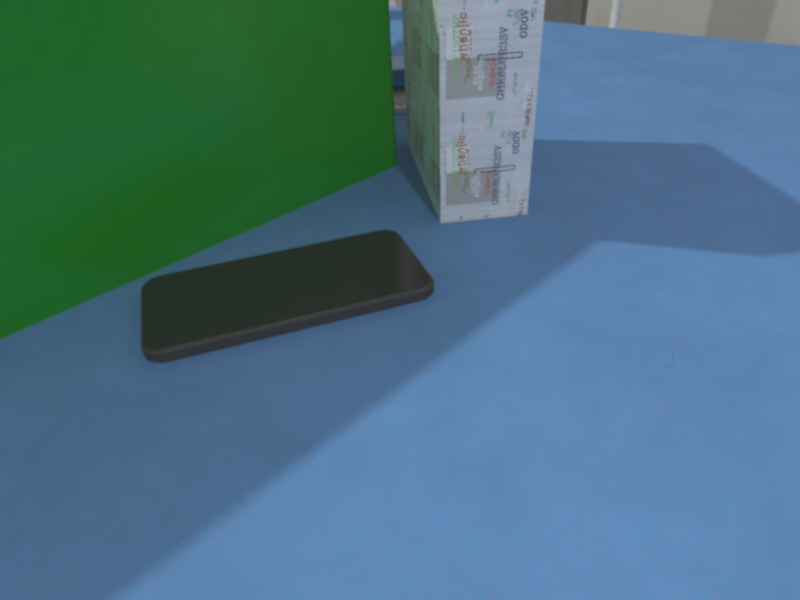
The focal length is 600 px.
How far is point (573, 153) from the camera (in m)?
0.467
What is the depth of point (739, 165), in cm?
43.4
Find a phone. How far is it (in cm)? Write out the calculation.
Position in the image: (278, 294)
Edges: (141, 324), (416, 257)
Size in the image = √((416 − 141)² + (324 − 257)²) = 283 px
Actual size ≈ 14.4 cm
Distance = focal length × actual size / size in the image = 600 × 14.4 / 283 = 30.5 cm
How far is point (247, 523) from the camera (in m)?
0.208
